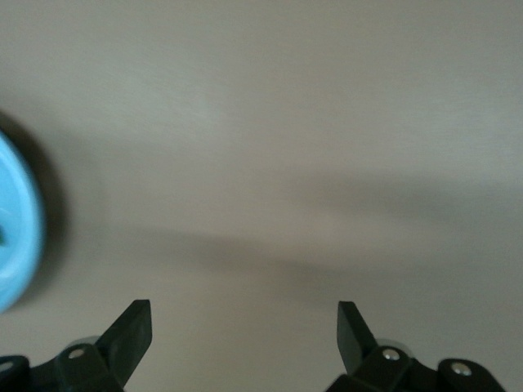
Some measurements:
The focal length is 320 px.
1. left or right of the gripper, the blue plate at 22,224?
Pretty sure it's left.
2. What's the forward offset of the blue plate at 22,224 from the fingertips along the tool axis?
Still 4.4in.
